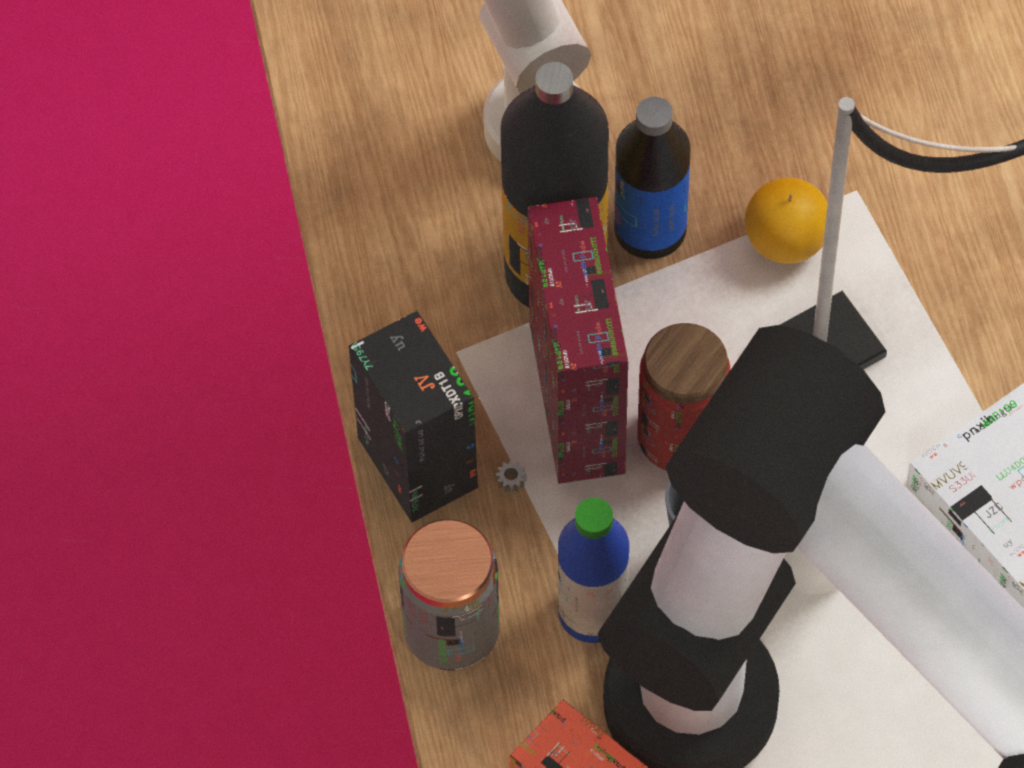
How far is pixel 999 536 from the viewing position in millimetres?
3370

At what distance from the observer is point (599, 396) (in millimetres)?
3306

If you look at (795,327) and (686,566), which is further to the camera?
(795,327)

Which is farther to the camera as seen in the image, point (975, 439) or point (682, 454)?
point (975, 439)

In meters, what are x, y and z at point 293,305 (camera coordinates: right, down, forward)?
(-0.241, -0.087, 4.535)

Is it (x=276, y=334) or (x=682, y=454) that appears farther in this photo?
(x=276, y=334)

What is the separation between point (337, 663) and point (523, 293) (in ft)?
3.069

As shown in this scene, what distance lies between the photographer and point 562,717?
10.605ft

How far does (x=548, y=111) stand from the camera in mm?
3272

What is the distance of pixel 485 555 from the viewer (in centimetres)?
325.9

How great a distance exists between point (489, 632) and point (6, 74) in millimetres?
1564

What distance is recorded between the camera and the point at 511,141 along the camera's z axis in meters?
3.310

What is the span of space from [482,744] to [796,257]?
50.8 centimetres

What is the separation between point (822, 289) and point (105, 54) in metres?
1.522

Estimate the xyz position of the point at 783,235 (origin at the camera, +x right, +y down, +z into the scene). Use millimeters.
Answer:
(230, -126, 3479)

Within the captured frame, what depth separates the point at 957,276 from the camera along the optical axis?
352.4 centimetres

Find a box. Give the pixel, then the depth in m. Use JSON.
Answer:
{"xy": [577, 339], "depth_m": 3.270}

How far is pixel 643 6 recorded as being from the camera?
3.655 metres
